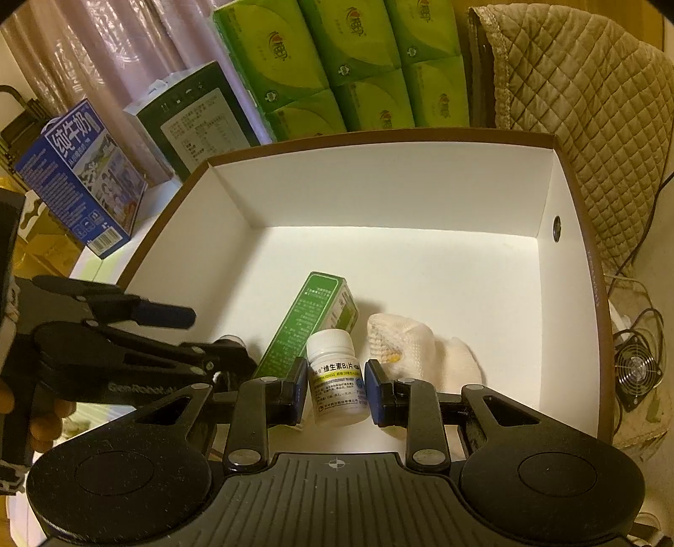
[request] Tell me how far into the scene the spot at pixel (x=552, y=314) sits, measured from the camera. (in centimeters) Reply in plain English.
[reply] The camera is separated from the spot at pixel (x=552, y=314) by 19.3cm.
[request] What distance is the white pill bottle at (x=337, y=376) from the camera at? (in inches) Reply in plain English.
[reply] The z-distance from the camera to the white pill bottle at (x=337, y=376) is 5.1in.
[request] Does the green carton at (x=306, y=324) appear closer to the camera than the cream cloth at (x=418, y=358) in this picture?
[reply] no
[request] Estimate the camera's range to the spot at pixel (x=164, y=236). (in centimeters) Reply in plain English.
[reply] In camera coordinates, the spot at pixel (x=164, y=236) has a depth of 27.2cm.
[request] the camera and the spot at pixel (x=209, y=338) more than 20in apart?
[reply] no
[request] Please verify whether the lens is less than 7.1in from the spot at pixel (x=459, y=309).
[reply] no
